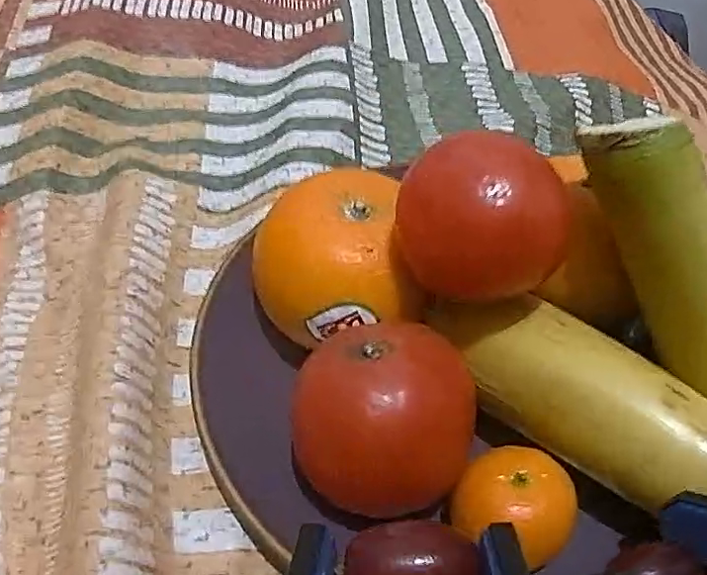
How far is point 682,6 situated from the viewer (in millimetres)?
1406

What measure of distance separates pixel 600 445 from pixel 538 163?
0.251 feet

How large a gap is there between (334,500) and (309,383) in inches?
1.19

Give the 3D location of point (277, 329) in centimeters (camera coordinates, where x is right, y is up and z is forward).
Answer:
(-2.4, -1.3, 19.0)

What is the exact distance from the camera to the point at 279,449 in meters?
0.162

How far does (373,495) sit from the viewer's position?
5.48 inches

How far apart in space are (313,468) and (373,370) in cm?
2.8

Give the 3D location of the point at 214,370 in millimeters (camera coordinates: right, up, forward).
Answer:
(-41, -24, 175)

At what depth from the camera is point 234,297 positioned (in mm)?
196

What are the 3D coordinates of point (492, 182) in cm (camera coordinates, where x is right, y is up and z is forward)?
(3.4, 2.6, 14.6)

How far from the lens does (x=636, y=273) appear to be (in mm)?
159

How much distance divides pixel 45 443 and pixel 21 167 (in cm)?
13.9

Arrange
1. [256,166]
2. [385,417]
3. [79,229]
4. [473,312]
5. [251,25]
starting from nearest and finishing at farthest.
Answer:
[385,417]
[473,312]
[79,229]
[256,166]
[251,25]

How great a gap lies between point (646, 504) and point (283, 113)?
0.752 feet

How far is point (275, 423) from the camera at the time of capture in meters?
0.169

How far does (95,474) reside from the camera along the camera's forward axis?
14.7cm

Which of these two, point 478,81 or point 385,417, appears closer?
point 385,417

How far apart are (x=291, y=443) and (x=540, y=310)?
0.080 metres

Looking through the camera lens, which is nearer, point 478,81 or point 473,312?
point 473,312

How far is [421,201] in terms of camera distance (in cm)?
15.0

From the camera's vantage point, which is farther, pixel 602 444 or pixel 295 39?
pixel 295 39

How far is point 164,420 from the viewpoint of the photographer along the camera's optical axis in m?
0.170

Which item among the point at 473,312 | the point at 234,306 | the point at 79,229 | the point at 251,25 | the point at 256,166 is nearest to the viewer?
the point at 473,312
